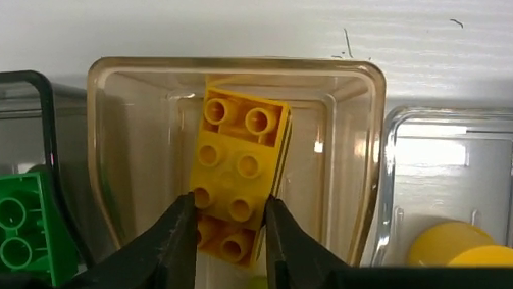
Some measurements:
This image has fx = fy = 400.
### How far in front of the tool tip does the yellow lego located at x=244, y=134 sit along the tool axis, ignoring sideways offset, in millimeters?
It's 13 millimeters.

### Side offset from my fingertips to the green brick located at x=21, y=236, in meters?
0.085 meters to the left, more or less.

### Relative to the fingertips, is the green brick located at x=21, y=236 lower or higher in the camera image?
The green brick located at x=21, y=236 is lower in the camera image.

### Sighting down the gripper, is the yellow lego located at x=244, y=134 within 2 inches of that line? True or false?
True

